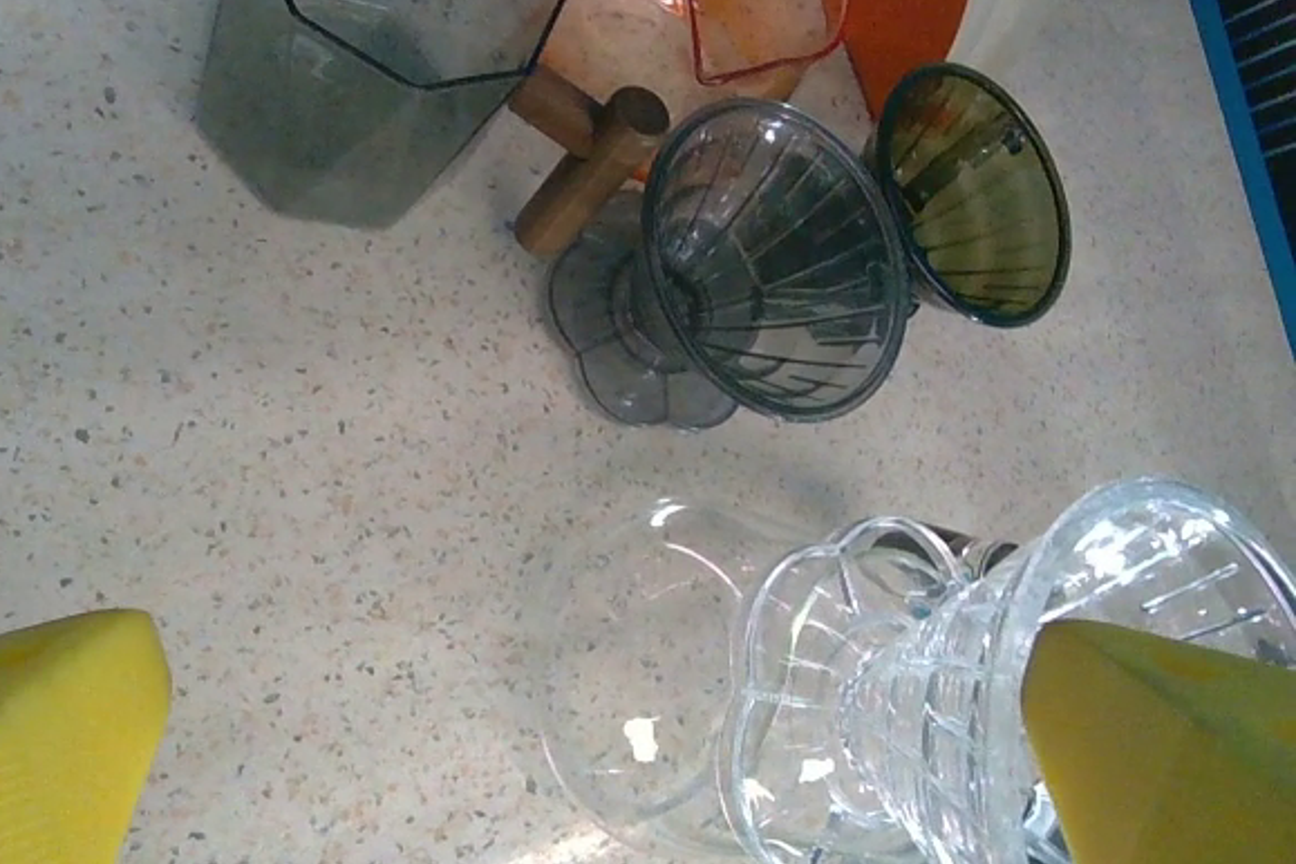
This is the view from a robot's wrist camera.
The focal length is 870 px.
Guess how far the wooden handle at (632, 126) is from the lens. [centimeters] 24.2 centimetres
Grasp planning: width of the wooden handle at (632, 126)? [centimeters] 1.8 centimetres
